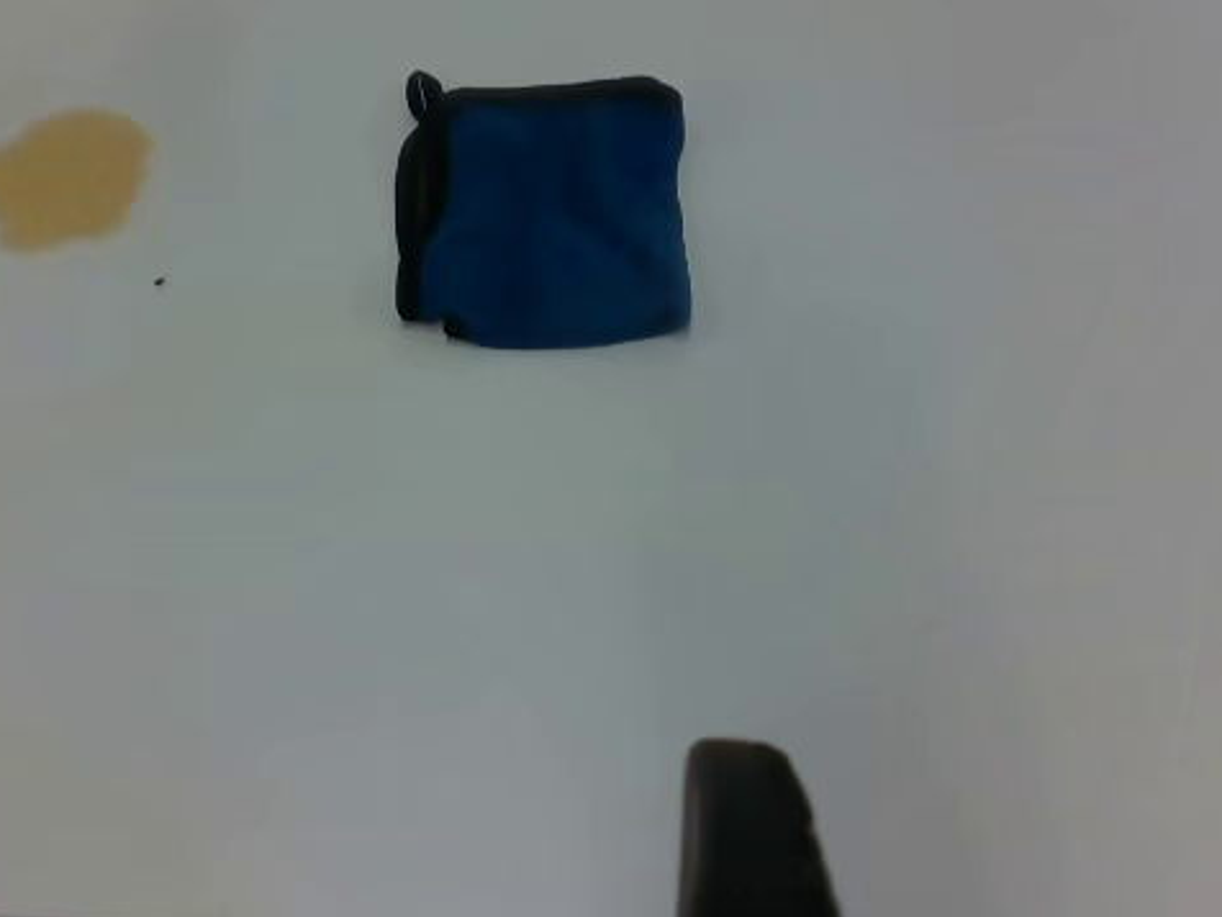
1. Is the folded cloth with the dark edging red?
No, it's blue.
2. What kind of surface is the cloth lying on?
A plain, smooth whitish surface.
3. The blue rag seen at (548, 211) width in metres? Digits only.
0.109
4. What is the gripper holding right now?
Nothing that can be seen.
